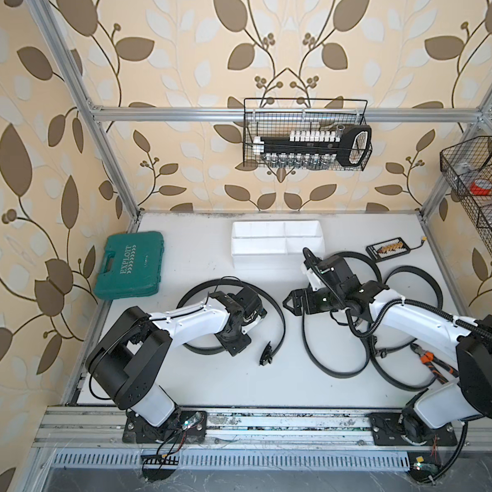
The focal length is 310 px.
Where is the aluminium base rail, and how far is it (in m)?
(96, 429), 0.768 m
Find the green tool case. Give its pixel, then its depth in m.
(132, 263), 1.009 m
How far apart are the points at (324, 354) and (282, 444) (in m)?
0.250
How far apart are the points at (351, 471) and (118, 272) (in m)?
0.848
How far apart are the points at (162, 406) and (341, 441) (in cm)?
44.5
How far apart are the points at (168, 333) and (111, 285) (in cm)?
59.9
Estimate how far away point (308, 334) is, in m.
0.913
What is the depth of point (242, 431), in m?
0.764
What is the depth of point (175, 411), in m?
0.656
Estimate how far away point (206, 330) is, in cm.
59.2
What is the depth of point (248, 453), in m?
0.723
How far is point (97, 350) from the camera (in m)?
0.474
